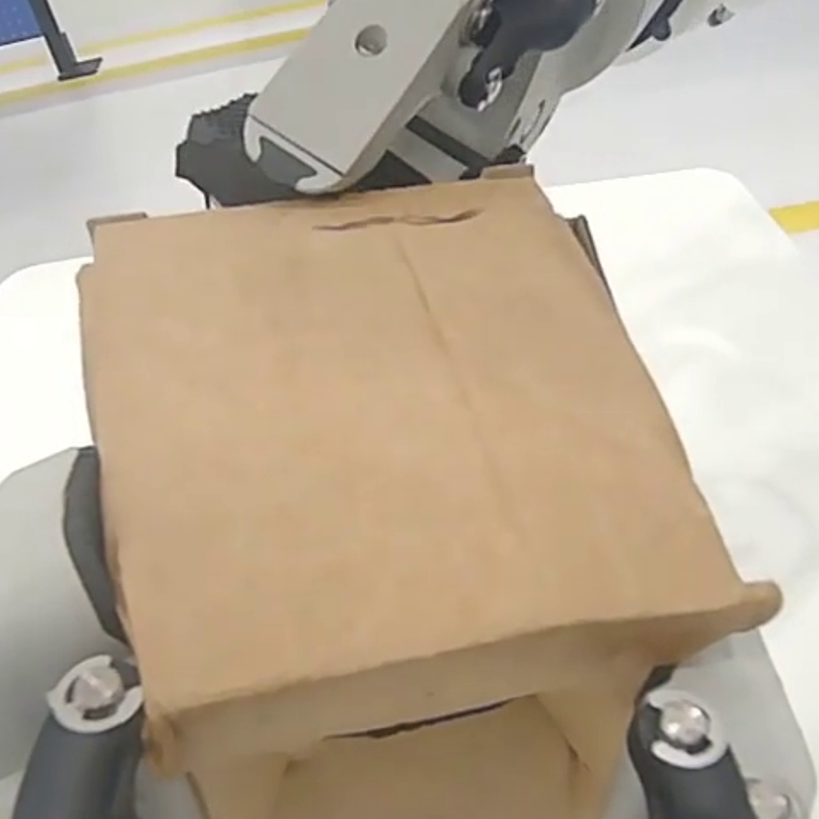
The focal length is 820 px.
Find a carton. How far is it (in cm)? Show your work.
Pixel: (400, 463)
Opposite edges: (112, 580), (684, 451)
Apparent span = sqrt((684 - 112)^2 + (580 - 451)^2) = 586 px
Actual span ≈ 7.1 cm
Depth = focal length * actual span / apparent span = 820 * 7.1 / 586 = 9.9 cm
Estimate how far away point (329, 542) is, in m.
0.095
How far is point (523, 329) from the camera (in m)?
0.113
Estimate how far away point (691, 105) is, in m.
2.012
